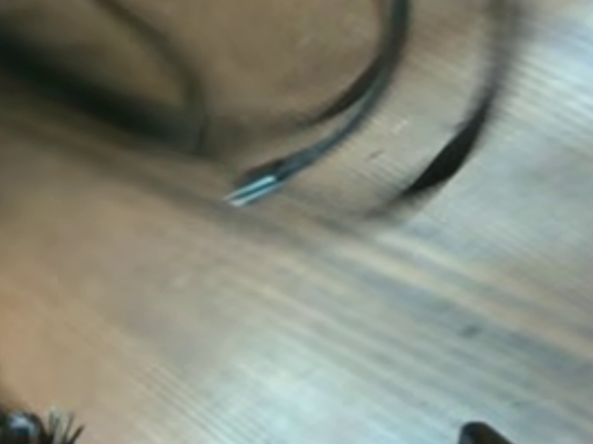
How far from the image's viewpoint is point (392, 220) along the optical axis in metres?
0.294

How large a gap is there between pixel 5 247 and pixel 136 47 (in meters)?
0.133

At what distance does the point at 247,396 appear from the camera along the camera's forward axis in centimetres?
33.0

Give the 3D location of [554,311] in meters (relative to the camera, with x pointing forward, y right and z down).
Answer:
(0.274, 0.096, 0.033)

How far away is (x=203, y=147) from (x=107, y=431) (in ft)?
0.508

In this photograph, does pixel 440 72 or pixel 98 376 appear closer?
pixel 440 72

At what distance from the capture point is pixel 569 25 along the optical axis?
26.1cm

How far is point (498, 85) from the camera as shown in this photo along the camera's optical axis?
273 mm

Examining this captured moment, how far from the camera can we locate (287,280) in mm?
316

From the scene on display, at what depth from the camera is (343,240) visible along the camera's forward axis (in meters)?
0.304

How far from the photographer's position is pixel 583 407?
27.3 centimetres

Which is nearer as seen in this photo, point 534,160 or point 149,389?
point 534,160

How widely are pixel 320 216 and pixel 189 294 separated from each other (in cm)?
7.6

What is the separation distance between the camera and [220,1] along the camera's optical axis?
314mm

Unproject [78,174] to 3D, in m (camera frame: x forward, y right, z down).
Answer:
(0.355, -0.109, -0.024)

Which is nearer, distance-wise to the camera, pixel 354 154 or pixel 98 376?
pixel 354 154

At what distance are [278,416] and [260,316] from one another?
0.045 metres

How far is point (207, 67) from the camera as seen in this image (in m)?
0.320

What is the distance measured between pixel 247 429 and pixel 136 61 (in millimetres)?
179

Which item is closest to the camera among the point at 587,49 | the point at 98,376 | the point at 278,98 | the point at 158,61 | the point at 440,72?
the point at 587,49

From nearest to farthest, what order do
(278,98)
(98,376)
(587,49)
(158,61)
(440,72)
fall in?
(587,49) < (440,72) < (278,98) < (158,61) < (98,376)

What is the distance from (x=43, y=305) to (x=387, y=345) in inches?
7.25

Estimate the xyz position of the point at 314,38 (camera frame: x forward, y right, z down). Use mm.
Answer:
(299, 7, -77)
